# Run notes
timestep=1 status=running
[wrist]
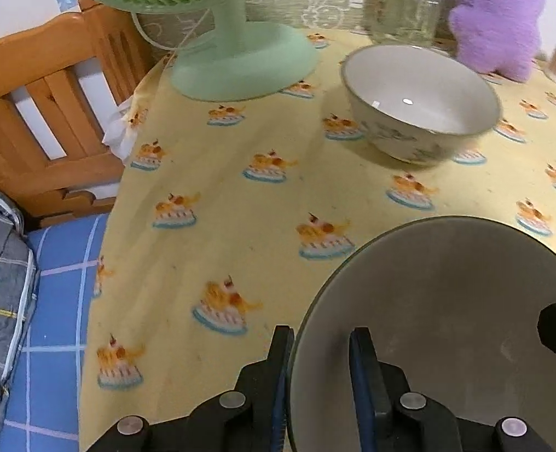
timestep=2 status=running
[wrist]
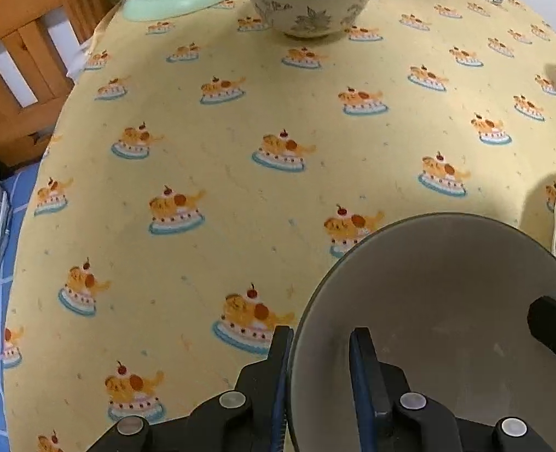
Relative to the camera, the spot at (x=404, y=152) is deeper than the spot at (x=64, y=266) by 1.2 inches.
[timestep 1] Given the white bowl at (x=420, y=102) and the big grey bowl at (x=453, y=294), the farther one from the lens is the white bowl.
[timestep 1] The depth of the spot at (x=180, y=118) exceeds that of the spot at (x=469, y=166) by 2.1 inches.
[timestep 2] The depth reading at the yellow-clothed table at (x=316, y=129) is 9.3 inches.
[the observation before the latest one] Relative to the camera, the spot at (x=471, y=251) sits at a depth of 4.7 inches.
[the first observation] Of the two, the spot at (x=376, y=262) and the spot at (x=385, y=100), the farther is the spot at (x=385, y=100).
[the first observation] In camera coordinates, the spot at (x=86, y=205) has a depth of 26.8 inches.
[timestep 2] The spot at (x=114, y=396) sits 6.2 inches from the camera.
